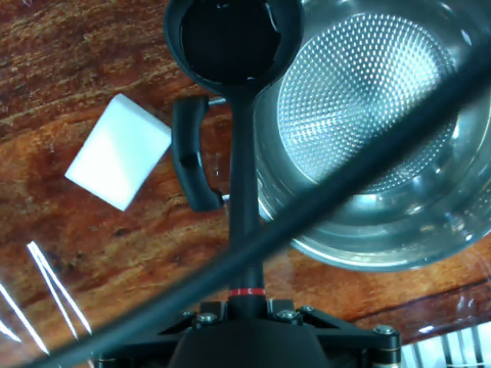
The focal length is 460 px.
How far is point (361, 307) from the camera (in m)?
0.590
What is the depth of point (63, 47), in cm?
46.5
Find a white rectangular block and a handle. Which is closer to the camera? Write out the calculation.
White rectangular block: at (129, 139), depth ≈ 47.0 cm
Handle: at (204, 199), depth ≈ 41.4 cm
Comparison: 41.4 < 47.0
Closer: handle
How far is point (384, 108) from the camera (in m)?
0.487
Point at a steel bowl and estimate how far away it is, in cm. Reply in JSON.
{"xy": [384, 47], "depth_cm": 46.4}
